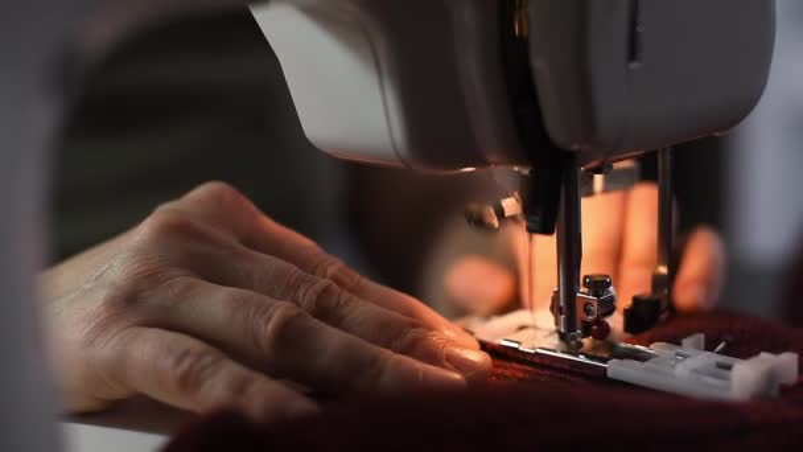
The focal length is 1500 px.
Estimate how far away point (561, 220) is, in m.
0.42
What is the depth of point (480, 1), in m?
0.38
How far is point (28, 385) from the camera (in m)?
0.32
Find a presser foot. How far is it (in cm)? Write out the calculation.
Pixel: (646, 361)
Endpoints: (464, 324), (797, 382)
Size in pixels = sqrt((797 - 464)^2 + (382 - 324)^2) = 338 px
Actual size ≈ 9.3 cm
Depth = focal length * actual size / size in pixels = 1500 * 9.3 / 338 = 41.3 cm
